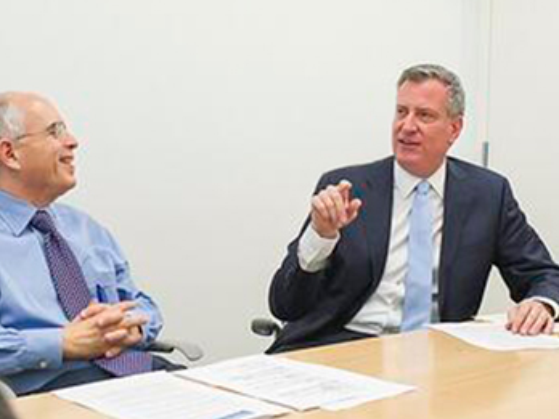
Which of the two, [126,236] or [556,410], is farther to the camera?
[126,236]

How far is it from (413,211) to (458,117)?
0.35 m

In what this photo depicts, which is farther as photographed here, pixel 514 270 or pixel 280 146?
pixel 280 146

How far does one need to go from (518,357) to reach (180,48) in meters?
1.74

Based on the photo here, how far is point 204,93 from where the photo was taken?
342 centimetres

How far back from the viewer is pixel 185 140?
3.37 m

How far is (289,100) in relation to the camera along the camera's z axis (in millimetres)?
3759

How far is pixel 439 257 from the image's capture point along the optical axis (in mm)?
2817

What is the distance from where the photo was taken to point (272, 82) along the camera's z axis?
3678 millimetres

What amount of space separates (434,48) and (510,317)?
222 centimetres

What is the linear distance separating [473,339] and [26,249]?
113 cm

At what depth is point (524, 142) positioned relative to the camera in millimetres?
4419

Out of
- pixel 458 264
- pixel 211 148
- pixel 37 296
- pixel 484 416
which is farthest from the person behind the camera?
pixel 211 148

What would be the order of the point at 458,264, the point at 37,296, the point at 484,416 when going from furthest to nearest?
the point at 458,264 > the point at 37,296 > the point at 484,416

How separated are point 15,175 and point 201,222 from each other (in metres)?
1.10

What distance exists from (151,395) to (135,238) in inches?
62.6

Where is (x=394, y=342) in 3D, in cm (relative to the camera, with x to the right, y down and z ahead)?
(27, 32, 225)

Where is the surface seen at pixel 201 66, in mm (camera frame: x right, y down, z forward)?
(-283, -519, 3403)

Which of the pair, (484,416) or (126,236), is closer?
(484,416)

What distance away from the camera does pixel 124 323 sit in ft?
7.40

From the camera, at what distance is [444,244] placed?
111 inches

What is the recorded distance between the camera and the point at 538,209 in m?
4.39

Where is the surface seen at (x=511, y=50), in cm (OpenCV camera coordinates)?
(108, -74, 444)
